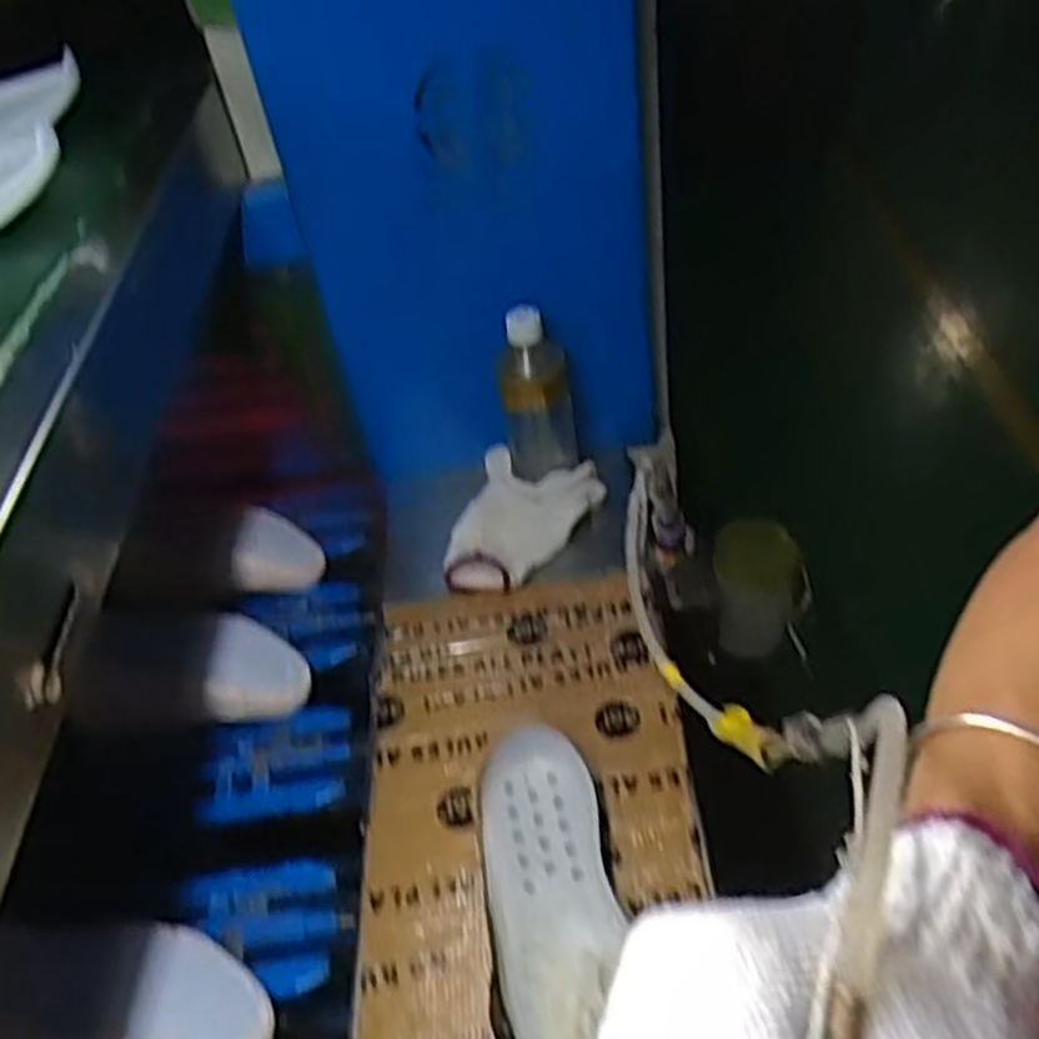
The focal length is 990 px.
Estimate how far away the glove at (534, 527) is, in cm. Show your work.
Endpoints: (448, 586), (593, 463)
Actual size ≈ 16.4 cm
Size in the image = √((593 - 448)² + (586 - 463)²) = 190 px
Distance = focal length · actual size / size in the image = 990 · 16.4 / 190 = 85.5 cm
